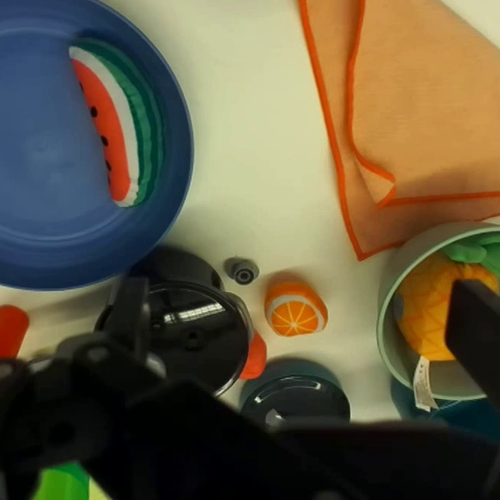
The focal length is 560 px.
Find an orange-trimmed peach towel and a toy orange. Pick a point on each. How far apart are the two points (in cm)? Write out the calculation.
Orange-trimmed peach towel: at (460, 146), depth: about 48.3 cm
Toy orange: at (295, 305), depth: about 50.6 cm
Offset across the image: about 19.8 cm
Depth offset = 50.6 - 48.3 = 2.3 cm
Distance = sqrt(offset across the image^2 + depth offset^2) = sqrt(19.8^2 + 2.3^2) = 19.9 cm
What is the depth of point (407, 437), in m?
0.094
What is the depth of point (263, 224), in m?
0.514
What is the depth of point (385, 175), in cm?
47.7
